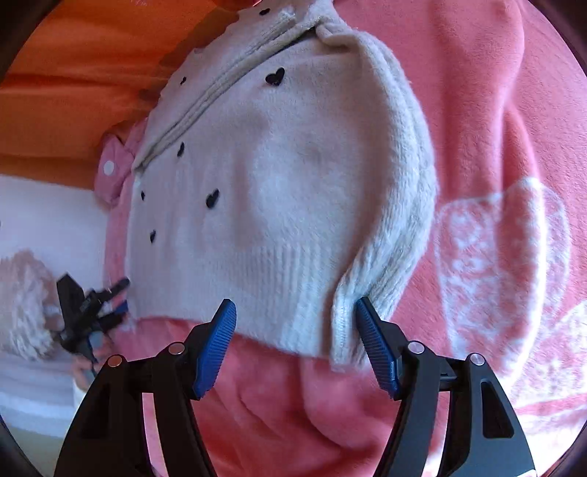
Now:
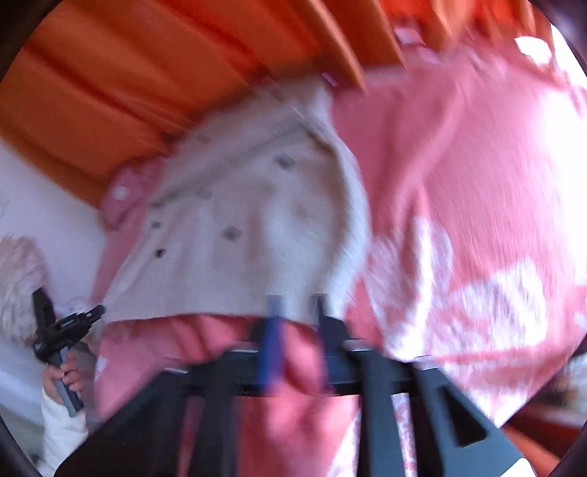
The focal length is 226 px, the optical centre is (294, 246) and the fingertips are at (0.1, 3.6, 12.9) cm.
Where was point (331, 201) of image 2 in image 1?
[359, 127]
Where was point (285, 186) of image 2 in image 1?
[282, 115]
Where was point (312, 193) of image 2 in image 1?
[327, 120]
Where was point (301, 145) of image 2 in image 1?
[299, 53]
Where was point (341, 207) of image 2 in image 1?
[379, 135]
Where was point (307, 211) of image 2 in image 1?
[322, 151]
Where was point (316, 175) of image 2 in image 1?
[329, 90]
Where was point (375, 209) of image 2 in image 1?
[453, 149]
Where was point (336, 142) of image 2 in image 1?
[356, 32]
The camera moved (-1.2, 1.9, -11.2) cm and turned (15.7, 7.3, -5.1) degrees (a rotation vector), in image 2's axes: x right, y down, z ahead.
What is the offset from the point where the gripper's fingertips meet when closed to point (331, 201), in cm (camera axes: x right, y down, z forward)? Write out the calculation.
Same point in image 1: (359, 127)
Lens distortion: too large to triangulate
Estimated depth: about 22.8 cm
Right of the camera = (x - centre x) * depth / focal length = (331 - 294) * 22.8 / 226 = 3.7 cm
Down from the camera = (y - centre y) * depth / focal length = (201 - 246) * 22.8 / 226 = -4.5 cm
Offset = (right, down, depth) - fingertips = (3.7, -4.5, 22.8) - (0.1, 3.6, 12.9) = (3.6, -8.1, 9.9) cm
Between the fingers? no
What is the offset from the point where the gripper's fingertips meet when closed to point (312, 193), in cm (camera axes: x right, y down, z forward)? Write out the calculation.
Same point in image 1: (327, 120)
Lens distortion: too large to triangulate
Estimated depth: about 24.4 cm
Right of the camera = (x - centre x) * depth / focal length = (312 - 294) * 24.4 / 226 = 1.9 cm
Down from the camera = (y - centre y) * depth / focal length = (193 - 246) * 24.4 / 226 = -5.7 cm
Offset = (right, down, depth) - fingertips = (1.9, -5.7, 24.4) - (0.1, 3.6, 12.9) = (1.8, -9.3, 11.5) cm
Between the fingers? no
